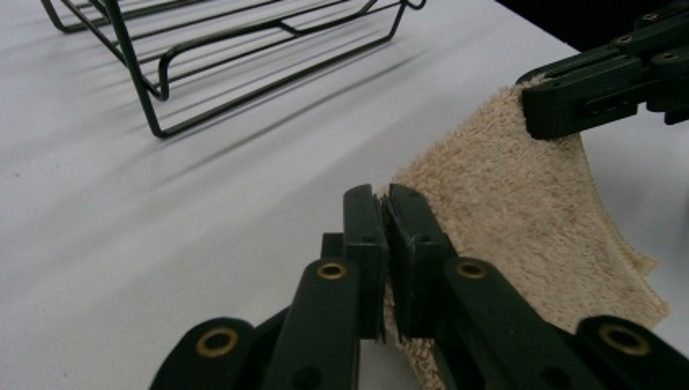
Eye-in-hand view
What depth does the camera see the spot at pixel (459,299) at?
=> 5.1 centimetres
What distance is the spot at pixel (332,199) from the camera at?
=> 18.3 centimetres
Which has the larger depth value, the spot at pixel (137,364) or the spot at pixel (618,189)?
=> The spot at pixel (618,189)
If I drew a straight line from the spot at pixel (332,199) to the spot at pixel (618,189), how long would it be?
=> 19.8 centimetres
